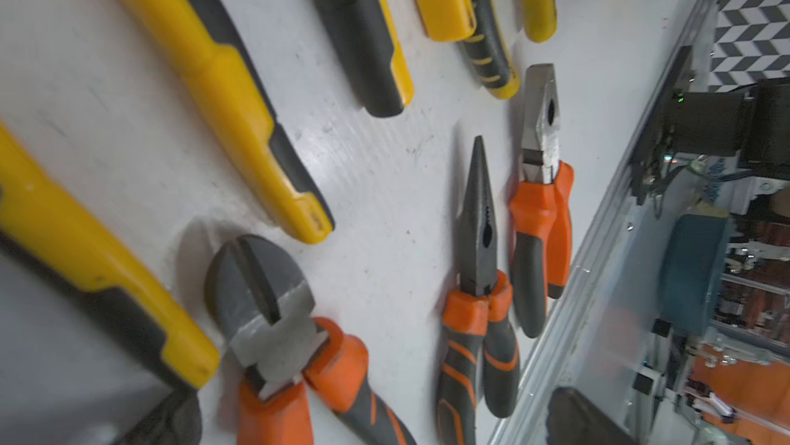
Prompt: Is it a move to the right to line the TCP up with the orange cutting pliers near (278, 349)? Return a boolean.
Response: False

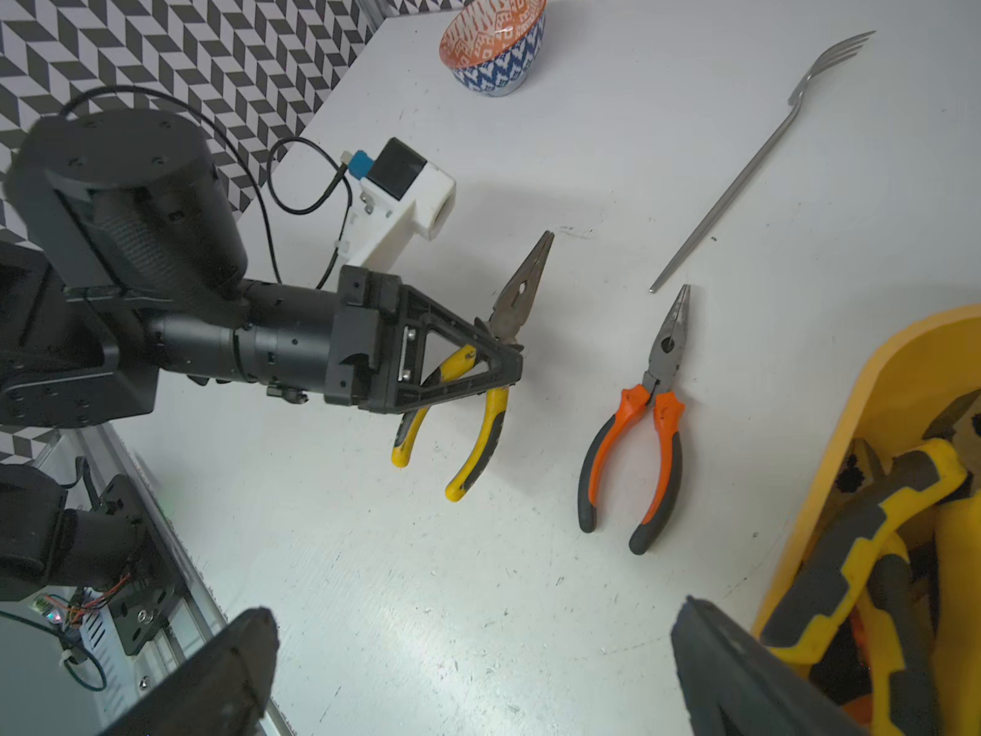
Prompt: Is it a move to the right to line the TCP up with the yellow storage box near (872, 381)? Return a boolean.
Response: True

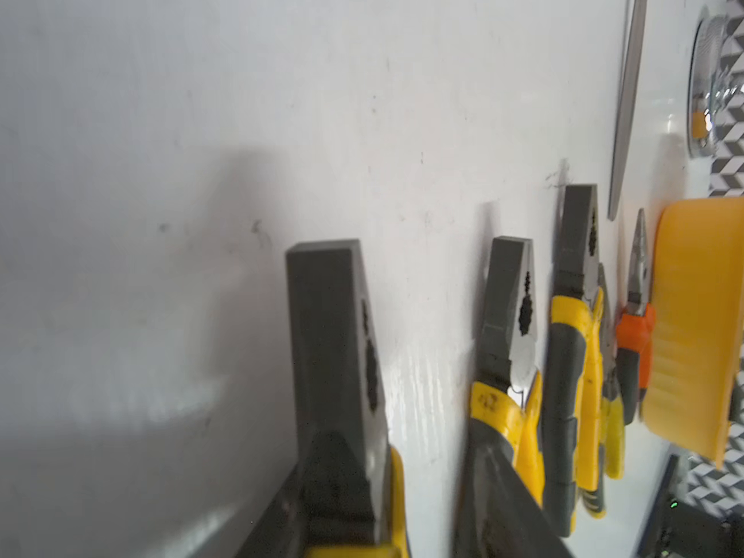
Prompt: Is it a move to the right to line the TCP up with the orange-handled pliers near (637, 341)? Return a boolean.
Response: True

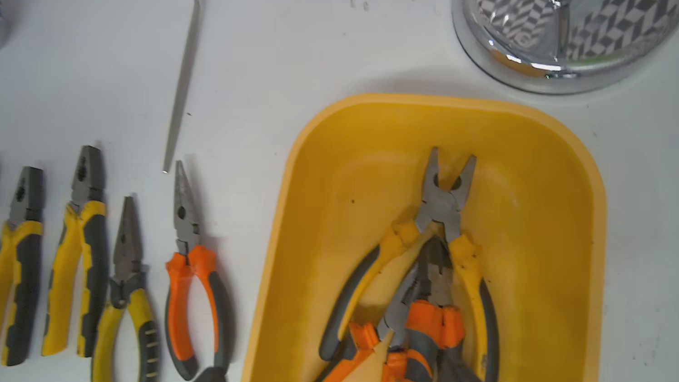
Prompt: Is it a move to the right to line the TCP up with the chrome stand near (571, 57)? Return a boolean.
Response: True

